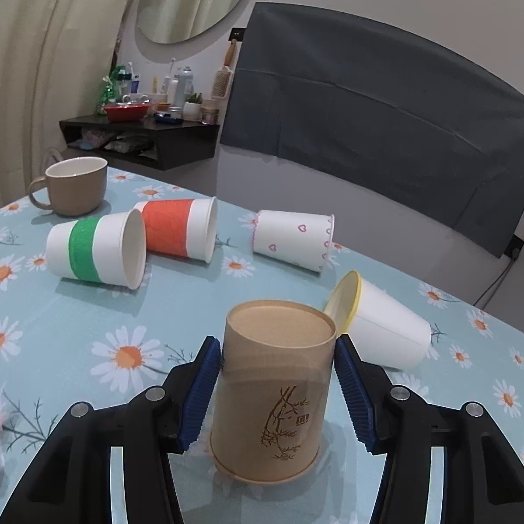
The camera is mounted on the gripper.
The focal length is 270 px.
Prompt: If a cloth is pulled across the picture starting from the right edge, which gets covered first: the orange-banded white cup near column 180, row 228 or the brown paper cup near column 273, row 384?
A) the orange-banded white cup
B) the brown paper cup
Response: B

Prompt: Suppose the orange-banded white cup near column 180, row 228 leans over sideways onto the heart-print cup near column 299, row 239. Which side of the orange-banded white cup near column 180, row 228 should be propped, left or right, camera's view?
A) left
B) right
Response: B

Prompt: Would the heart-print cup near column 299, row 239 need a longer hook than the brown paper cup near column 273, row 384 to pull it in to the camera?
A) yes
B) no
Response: A

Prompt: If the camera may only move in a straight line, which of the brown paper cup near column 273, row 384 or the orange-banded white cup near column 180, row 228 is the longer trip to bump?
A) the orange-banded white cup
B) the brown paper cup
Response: A

